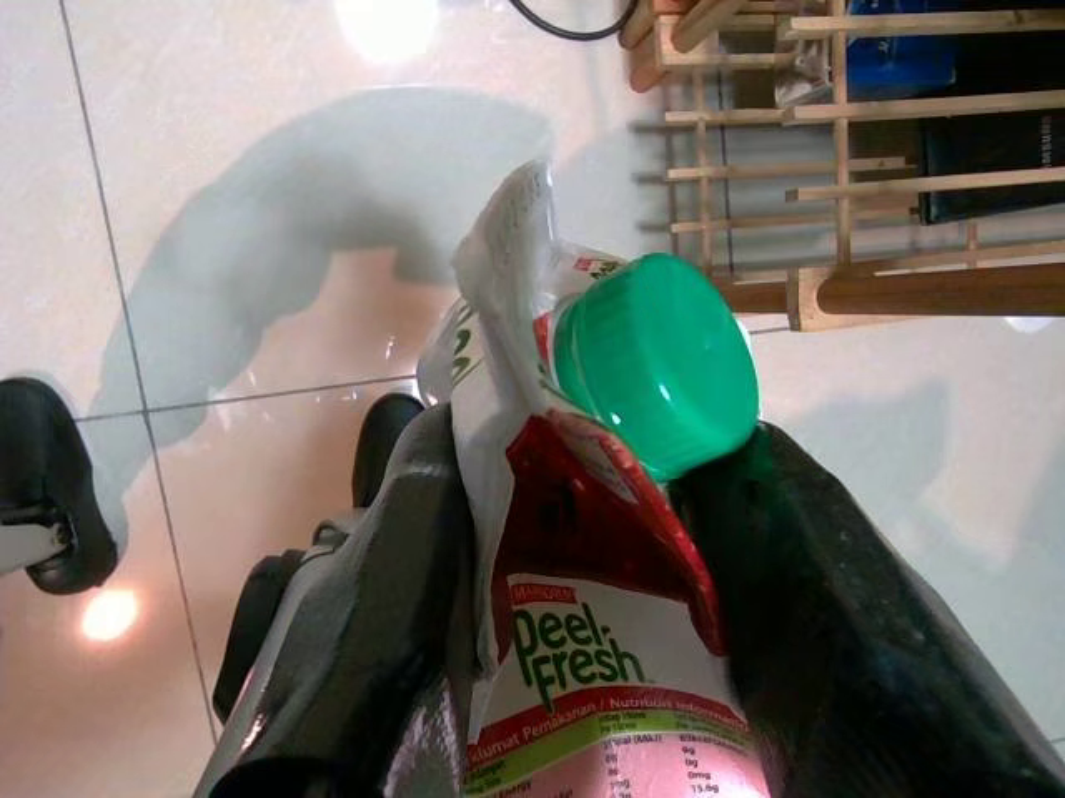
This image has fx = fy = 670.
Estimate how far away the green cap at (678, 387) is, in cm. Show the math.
Actual size ≈ 2.5 cm
Edge pixels: (592, 286), (733, 450)
Apparent size = sqrt((733 - 592)^2 + (450 - 286)^2) = 216 px
Distance from the camera = focal length * actual size / apparent size = 670 * 2.5 / 216 = 7.8 cm
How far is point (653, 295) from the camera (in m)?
0.075
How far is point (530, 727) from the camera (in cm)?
8.9
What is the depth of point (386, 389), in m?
0.634
